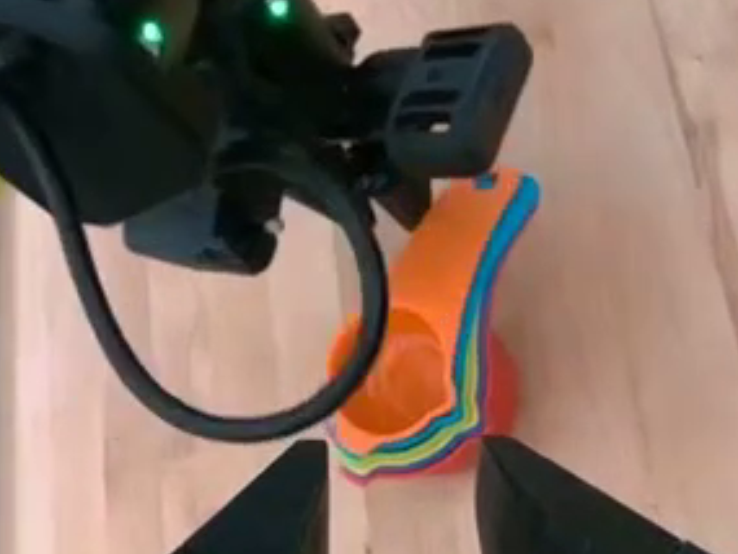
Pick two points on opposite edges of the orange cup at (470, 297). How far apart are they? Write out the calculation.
Physical span ≈ 13.5 cm
Edges: (402, 474), (518, 174)
Span in the image = sqrt((518 - 402)^2 + (474 - 174)^2) = 322 px
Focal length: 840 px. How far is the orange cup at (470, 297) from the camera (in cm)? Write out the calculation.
Depth = focal length * physical span / span in the image = 840 * 13.5 / 322 = 35.2 cm
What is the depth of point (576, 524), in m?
0.078
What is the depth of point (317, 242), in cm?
47.7
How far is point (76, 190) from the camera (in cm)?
22.0
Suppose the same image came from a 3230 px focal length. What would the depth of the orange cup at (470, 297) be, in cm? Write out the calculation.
Depth = focal length * physical span / span in the image = 3230 * 13.5 / 322 = 135.4 cm
